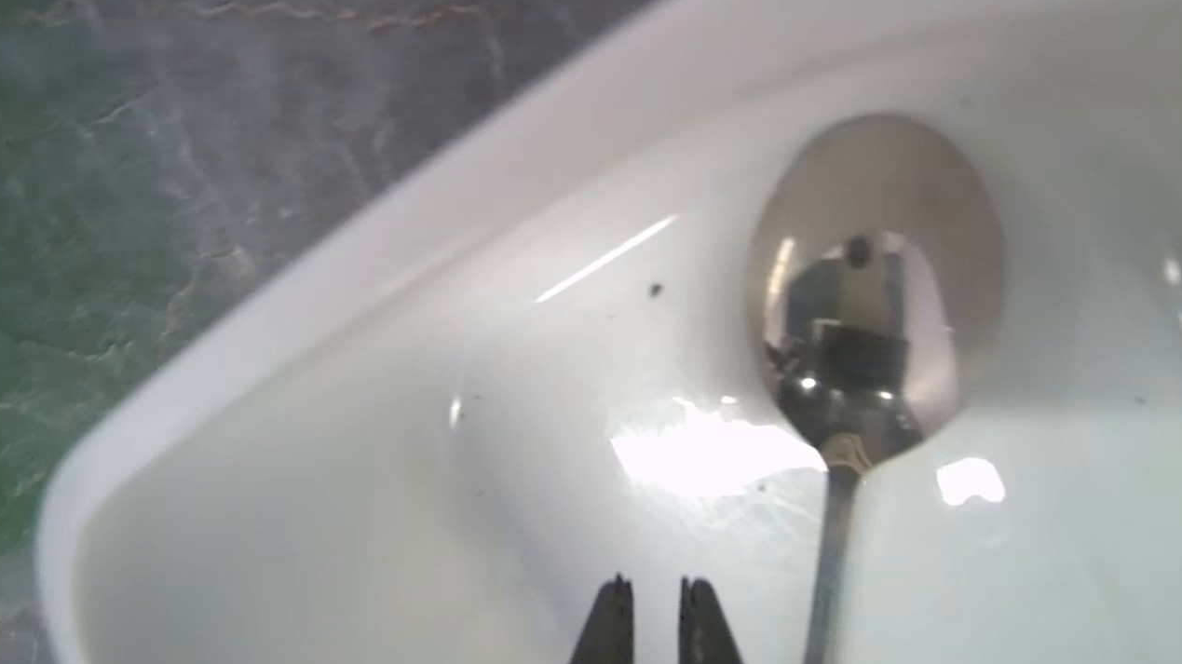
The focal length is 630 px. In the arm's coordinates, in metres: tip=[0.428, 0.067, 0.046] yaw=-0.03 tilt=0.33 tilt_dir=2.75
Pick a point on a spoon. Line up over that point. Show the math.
Spoon: pixel (876, 259)
Where the gripper would land: (692, 484)
Error right in the picture ~ 0.028 m
Error up in the picture ~ 0.049 m
Picture right, in the arm's axes = (cos(yaw), sin(yaw)) = (cos(-0.03), sin(-0.03)) = (1.000, -0.030)
Picture up, in the arm's axes = (-sin(yaw), cos(yaw)) = (0.030, 1.000)
Move = error right * picture right + error up * picture up = 0.028 * (1.000, -0.030) + 0.049 * (0.030, 1.000) = (0.029, 0.048) m
Goal = tip + move = (0.428, 0.067) + (0.029, 0.048) = (0.457, 0.115) m
Distance to move = sqrt(0.029**2 + 0.048**2) = 0.056 m
Lined up to begin with (within 0.02 m)? 0.056 >= 0.02, so no
